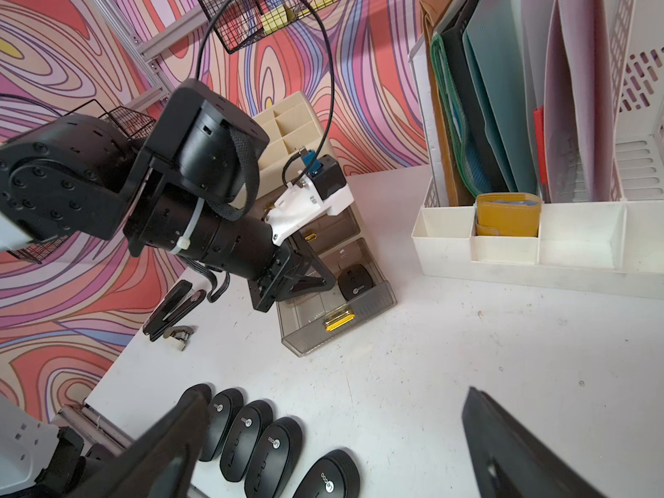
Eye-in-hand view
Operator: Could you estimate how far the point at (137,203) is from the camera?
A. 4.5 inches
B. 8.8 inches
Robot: B. 8.8 inches
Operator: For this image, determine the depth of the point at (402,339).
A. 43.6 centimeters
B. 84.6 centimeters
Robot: A. 43.6 centimeters
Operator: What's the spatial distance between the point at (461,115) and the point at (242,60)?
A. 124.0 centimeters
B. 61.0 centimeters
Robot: B. 61.0 centimeters
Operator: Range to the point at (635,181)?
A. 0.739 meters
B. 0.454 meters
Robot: B. 0.454 meters
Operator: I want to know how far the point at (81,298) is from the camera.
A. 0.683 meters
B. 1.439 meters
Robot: A. 0.683 meters
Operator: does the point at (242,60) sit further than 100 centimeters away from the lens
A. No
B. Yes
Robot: A. No
